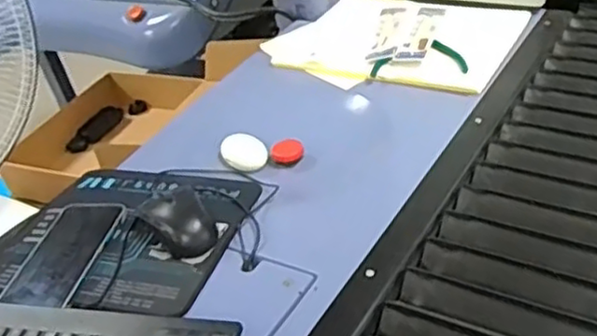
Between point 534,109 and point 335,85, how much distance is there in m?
0.272

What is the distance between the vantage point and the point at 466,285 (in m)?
0.600

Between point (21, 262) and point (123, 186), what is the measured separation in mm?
152

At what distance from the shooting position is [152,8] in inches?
68.66

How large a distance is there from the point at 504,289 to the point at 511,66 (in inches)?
15.74

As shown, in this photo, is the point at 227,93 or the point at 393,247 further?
the point at 227,93

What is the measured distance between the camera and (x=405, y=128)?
821 mm

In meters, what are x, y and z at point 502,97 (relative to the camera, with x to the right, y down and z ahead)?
(0.259, -0.087, 0.835)

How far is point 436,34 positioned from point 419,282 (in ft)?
1.573

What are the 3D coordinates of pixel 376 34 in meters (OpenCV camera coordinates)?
(0.117, -0.192, 0.986)

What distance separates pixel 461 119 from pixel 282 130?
0.231 meters

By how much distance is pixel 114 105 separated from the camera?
5.149 ft

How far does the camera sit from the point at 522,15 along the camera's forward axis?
1.017 meters

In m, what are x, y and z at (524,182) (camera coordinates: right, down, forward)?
(0.243, 0.016, 0.699)

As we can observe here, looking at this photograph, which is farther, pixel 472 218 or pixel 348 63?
pixel 348 63

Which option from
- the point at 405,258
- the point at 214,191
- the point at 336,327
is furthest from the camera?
the point at 214,191

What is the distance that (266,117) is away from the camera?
0.900 metres

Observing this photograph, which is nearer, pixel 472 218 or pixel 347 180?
pixel 472 218

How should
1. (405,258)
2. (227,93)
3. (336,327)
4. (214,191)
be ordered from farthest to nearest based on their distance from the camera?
(227,93)
(214,191)
(405,258)
(336,327)

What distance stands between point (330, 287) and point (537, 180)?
26.5 cm

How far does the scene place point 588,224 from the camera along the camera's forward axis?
63.7 cm

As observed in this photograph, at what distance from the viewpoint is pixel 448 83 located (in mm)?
877

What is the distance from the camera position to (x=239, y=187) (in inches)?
30.27
